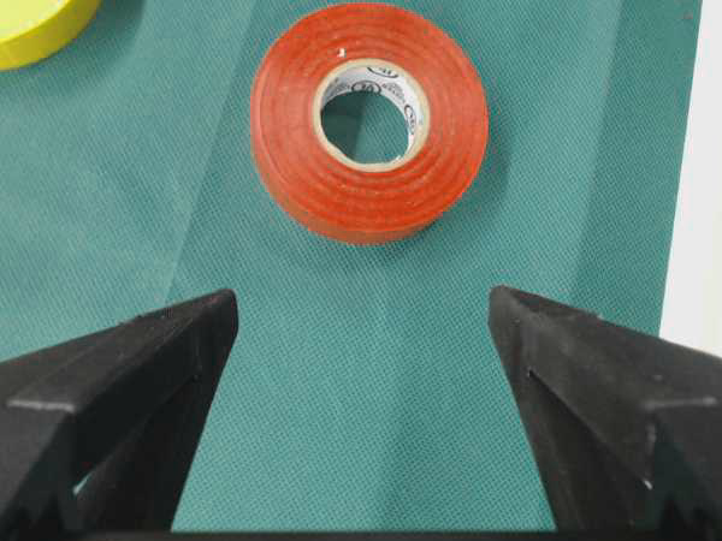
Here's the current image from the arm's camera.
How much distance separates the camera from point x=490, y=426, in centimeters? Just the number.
24.5
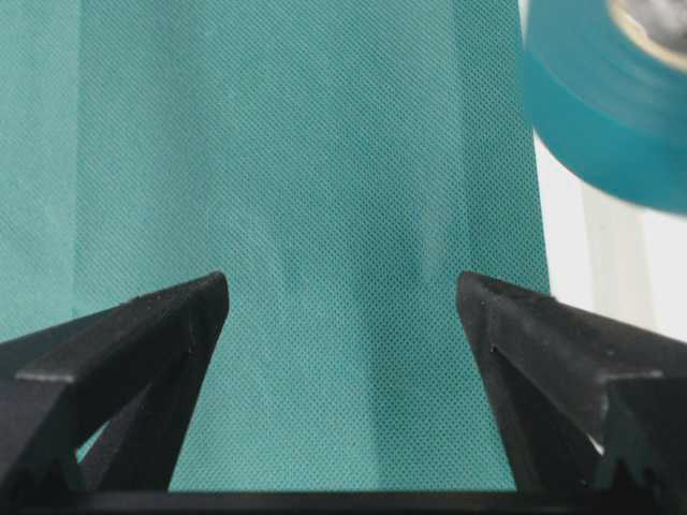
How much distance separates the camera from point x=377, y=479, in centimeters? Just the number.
20.7
